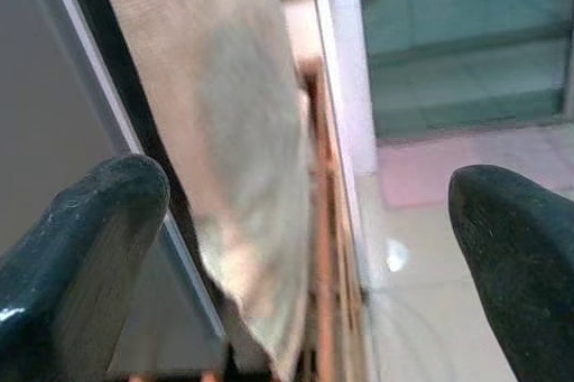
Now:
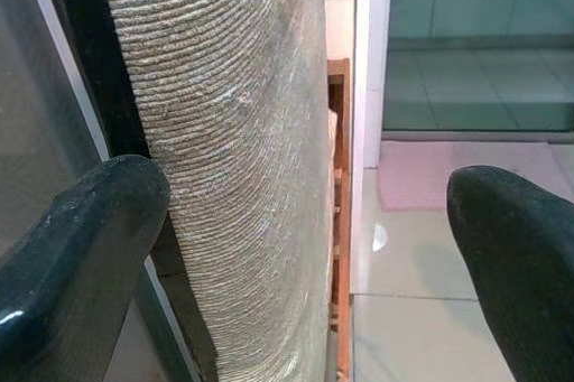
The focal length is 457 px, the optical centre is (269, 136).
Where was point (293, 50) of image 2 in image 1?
out of view
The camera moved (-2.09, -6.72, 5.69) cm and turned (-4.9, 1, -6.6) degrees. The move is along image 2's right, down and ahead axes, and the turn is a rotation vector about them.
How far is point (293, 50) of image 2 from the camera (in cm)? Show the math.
Same point in image 1: out of view, so can't triangulate
Depth ≈ 15.4 cm
